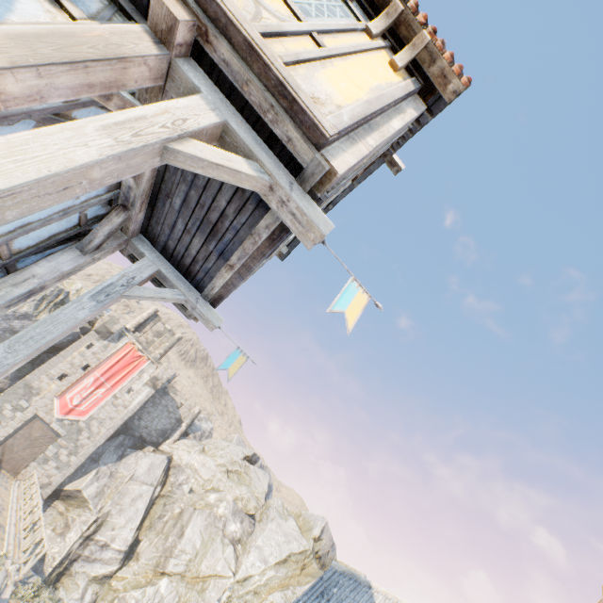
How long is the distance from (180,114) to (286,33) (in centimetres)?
126

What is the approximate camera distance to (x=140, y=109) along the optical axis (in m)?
1.97

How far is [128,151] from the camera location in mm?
1812

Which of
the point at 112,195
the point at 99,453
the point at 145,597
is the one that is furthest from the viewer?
the point at 99,453

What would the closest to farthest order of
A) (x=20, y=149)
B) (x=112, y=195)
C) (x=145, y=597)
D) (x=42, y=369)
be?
(x=20, y=149) → (x=112, y=195) → (x=145, y=597) → (x=42, y=369)

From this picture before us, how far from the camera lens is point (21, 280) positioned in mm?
3506

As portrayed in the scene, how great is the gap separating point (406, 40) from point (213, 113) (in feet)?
10.9

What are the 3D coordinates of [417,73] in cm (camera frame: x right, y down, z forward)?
(161, -316, 417)

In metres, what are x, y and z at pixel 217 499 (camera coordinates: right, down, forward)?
(-8.62, 20.28, 30.83)

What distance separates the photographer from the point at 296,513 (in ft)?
108

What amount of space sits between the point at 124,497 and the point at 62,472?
19.4ft

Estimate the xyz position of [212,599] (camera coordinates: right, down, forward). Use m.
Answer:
(-6.76, 22.64, 22.89)

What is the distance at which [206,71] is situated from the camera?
8.08 ft

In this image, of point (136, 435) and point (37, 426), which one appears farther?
point (136, 435)

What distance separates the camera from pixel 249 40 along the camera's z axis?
7.17 ft

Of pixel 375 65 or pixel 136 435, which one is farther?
pixel 136 435

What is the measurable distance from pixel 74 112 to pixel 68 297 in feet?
126

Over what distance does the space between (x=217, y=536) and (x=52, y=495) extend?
15.0m

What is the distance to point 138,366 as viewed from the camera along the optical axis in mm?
32500

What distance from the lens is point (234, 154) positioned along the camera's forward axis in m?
2.36

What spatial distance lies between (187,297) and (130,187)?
1653 mm

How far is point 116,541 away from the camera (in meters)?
26.0

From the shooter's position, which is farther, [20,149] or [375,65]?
[375,65]
